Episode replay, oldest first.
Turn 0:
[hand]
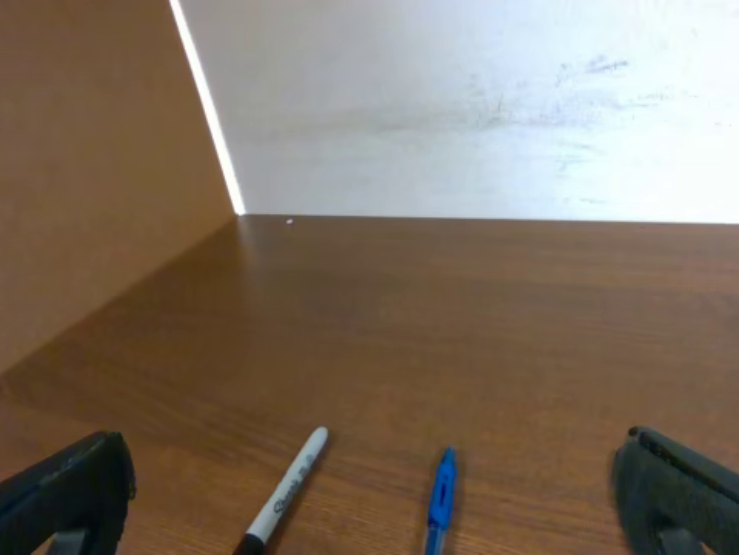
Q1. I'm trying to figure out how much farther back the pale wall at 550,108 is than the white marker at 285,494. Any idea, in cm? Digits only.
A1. 24.5

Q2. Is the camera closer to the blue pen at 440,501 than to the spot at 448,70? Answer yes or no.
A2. Yes.

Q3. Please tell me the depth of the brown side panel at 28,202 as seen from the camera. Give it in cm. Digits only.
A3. 50.3

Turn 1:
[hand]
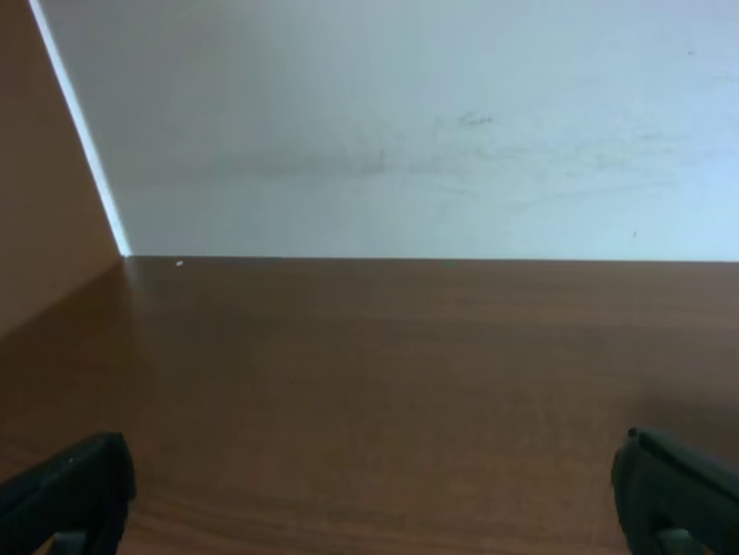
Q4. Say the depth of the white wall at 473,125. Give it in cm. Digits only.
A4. 56.4

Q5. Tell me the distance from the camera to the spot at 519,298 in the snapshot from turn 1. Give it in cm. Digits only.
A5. 53.9

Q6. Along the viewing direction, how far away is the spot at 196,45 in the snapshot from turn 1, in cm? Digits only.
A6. 59.5

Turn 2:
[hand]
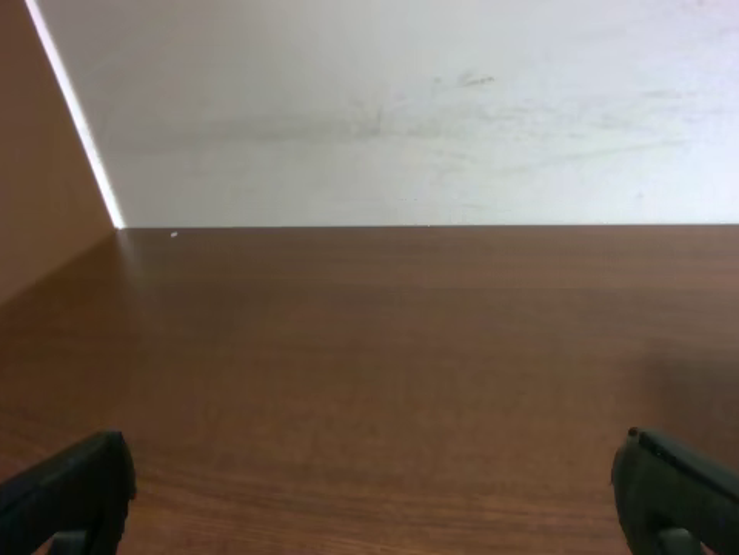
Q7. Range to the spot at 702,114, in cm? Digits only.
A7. 50.6

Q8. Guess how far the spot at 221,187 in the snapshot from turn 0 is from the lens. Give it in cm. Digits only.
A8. 75.1

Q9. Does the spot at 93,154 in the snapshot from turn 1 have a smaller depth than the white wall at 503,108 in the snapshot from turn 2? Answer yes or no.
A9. No.

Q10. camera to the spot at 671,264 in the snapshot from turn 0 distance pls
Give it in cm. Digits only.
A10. 47.2

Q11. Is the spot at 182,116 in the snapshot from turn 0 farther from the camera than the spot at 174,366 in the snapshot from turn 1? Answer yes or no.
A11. Yes.

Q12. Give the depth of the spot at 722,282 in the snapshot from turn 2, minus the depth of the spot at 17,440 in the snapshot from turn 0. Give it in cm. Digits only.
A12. 5.9

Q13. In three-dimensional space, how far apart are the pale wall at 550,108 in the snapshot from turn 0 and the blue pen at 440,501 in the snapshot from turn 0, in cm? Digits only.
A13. 43.6

